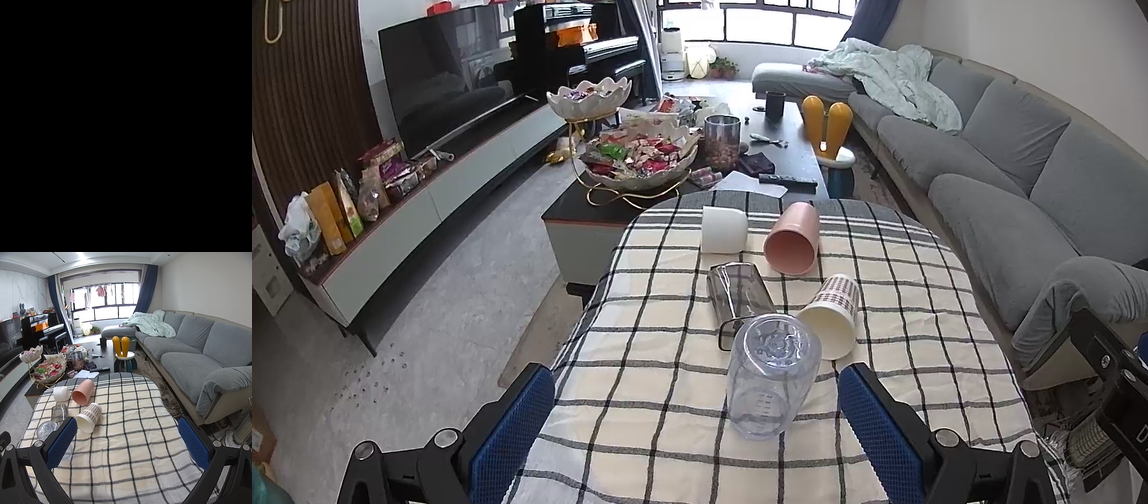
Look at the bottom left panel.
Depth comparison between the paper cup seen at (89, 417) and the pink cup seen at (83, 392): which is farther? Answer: the pink cup
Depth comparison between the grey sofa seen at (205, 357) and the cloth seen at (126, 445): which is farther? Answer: the grey sofa
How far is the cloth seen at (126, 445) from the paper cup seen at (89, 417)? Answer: ~138 mm
